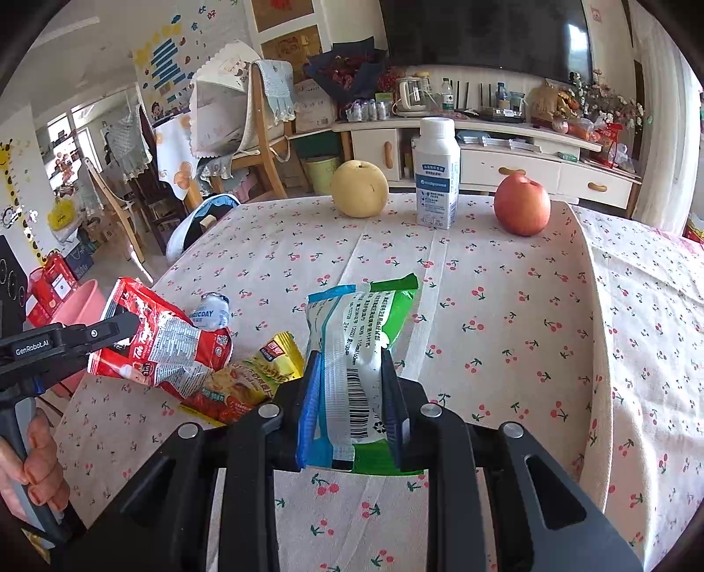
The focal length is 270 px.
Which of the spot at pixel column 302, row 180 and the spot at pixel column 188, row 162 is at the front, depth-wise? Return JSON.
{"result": "spot at pixel column 188, row 162"}
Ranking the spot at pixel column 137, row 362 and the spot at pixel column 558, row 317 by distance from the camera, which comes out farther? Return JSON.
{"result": "spot at pixel column 558, row 317"}
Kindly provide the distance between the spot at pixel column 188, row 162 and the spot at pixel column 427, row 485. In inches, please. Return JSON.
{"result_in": 60.0}
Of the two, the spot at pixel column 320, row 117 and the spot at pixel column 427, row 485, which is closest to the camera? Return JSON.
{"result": "spot at pixel column 427, row 485"}
